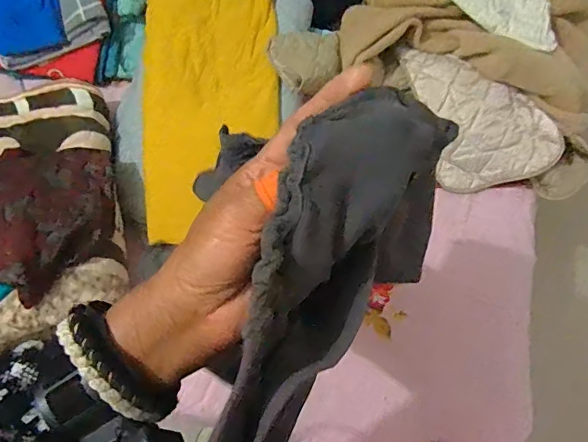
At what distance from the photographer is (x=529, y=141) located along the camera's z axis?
3.531ft

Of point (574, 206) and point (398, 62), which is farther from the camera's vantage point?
point (574, 206)

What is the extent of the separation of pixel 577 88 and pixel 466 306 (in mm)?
485

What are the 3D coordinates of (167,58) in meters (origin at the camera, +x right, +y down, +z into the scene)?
(-0.252, -0.314, 0.955)

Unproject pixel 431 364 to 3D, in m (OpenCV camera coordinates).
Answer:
(0.254, 0.274, 0.930)

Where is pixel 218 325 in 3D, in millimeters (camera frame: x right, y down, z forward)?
(-42, 57, 255)

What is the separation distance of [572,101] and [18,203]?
105.2cm

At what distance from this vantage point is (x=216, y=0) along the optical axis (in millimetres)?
1003

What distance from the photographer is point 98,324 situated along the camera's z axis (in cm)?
25.4

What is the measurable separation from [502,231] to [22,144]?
935 mm

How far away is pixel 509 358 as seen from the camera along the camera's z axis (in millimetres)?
950

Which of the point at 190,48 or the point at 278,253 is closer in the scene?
the point at 278,253

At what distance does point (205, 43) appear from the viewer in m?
0.973

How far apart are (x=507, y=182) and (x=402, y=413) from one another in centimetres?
53.0

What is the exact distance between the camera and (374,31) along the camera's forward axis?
1.017 m

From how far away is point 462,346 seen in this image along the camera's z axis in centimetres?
94.6

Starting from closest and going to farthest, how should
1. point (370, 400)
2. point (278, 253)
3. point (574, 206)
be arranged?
point (278, 253), point (370, 400), point (574, 206)

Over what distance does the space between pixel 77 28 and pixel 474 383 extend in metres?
1.053

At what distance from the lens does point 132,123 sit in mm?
952

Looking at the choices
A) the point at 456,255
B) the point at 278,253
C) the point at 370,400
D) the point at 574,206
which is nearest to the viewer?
the point at 278,253

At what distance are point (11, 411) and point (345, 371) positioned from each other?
738mm

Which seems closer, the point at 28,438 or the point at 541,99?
the point at 28,438

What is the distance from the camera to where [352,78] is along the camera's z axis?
0.244 m
